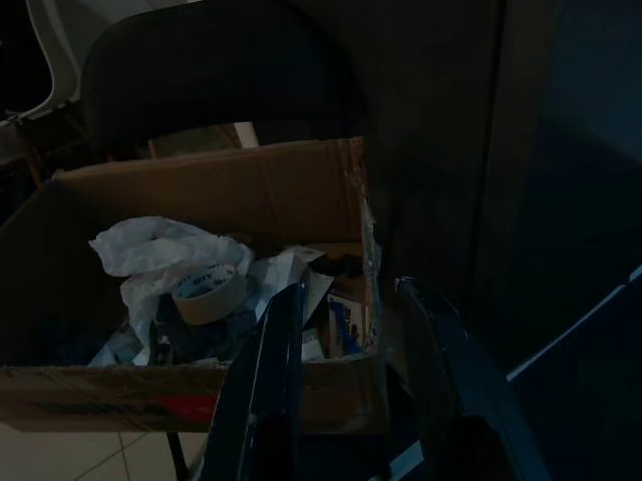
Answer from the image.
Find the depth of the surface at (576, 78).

0.374 m

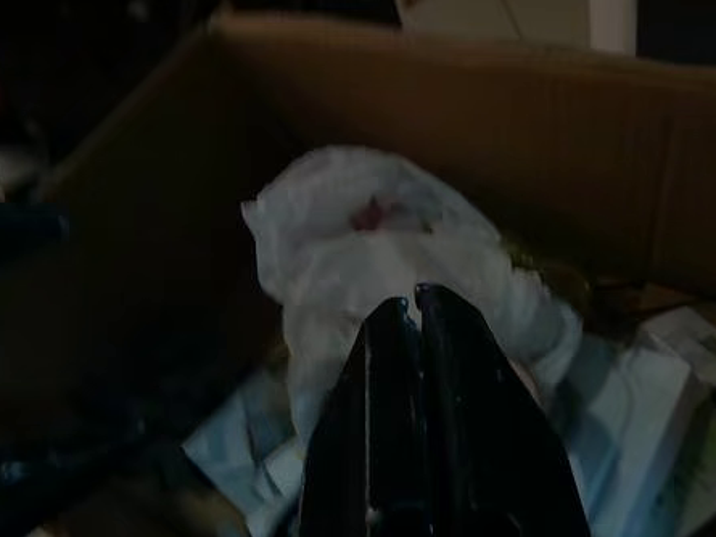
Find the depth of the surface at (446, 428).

0.075 m

